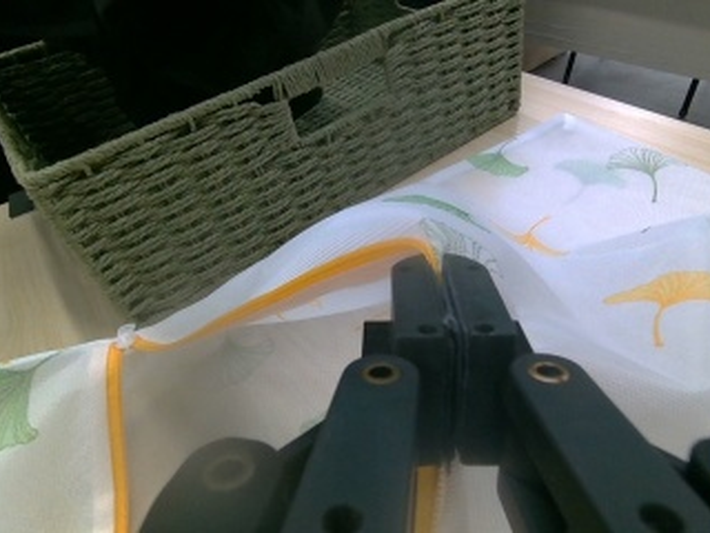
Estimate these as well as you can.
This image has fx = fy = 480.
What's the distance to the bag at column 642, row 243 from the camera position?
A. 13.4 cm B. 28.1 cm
B. 28.1 cm
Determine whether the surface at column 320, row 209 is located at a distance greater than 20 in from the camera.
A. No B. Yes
A. No
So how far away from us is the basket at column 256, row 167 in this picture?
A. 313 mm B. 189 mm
A. 313 mm
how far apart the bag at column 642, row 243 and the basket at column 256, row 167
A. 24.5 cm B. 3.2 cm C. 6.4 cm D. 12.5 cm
A. 24.5 cm
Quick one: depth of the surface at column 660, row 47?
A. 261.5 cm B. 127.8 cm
B. 127.8 cm
